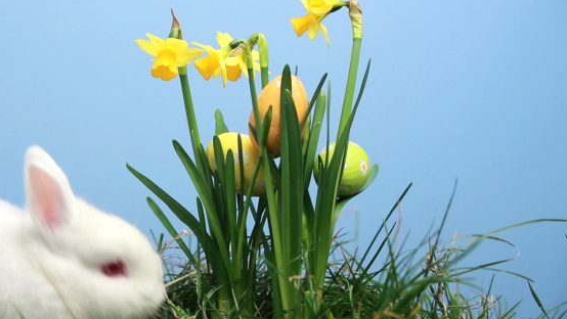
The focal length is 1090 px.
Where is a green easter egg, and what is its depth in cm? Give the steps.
Position in the image: (350, 169)
Endpoints: (324, 148), (364, 184)
Apparent size = √((364 - 324)² + (184 - 148)²) = 54 px
Real size ≈ 3.8 cm
Depth = focal length · real size / apparent size = 1090 · 3.8 / 54 = 76.7 cm
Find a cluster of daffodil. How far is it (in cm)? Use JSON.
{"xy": [263, 167], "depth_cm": 74.1}
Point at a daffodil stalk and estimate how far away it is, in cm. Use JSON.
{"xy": [272, 207], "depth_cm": 73.7}
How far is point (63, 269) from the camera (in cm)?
70.7
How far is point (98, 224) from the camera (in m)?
0.72
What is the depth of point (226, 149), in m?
0.78
